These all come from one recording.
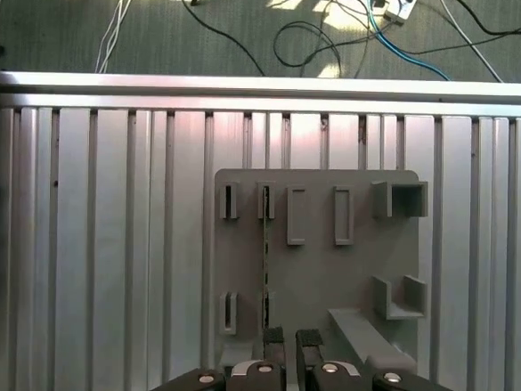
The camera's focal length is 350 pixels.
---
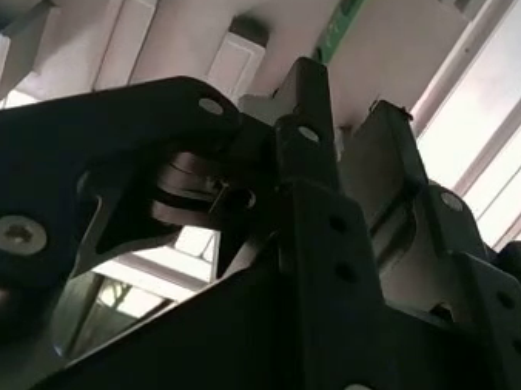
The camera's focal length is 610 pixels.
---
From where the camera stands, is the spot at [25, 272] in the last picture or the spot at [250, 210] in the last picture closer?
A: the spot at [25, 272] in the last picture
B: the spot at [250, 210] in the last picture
A
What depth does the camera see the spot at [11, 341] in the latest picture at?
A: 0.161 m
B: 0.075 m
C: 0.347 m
B
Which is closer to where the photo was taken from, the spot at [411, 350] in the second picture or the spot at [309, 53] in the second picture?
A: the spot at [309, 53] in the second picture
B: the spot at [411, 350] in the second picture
B
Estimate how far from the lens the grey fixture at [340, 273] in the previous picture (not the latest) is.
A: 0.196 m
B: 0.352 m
B
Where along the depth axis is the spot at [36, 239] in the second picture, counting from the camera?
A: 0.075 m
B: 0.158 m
A
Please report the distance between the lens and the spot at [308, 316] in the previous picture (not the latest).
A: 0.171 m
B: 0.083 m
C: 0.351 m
C
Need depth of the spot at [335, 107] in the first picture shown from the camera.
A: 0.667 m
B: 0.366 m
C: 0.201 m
B
